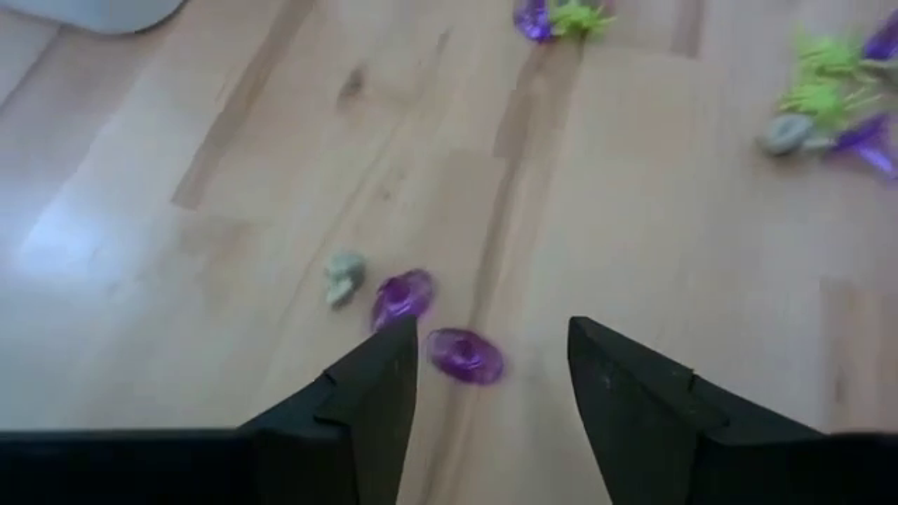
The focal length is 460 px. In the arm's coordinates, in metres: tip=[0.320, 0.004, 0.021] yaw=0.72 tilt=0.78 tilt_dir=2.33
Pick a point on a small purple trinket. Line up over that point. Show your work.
Small purple trinket: pixel (463, 355)
Where the gripper would land: (491, 361)
Gap right in the picture ~ -0.009 m
Gap up in the picture ~ 0.002 m
Picture right, in the arm's axes = (cos(yaw), sin(yaw)) = (cos(0.72), sin(0.72)) = (0.752, 0.659)
Picture up, in the arm's axes = (-sin(yaw), cos(yaw)) = (-0.659, 0.752)
Move = gap right * picture right + gap up * picture up = -0.009 * (0.752, 0.659) + 0.002 * (-0.659, 0.752) = (-0.008, -0.004) m
New position = tip + move = (0.320, 0.004) + (-0.008, -0.004) = (0.312, 0.000) m
Distance to move = sqrt((-0.008)**2 + (-0.004)**2) = 0.009 m
Already lined up (within 0.02 m)? 0.009 < 0.02, so yes
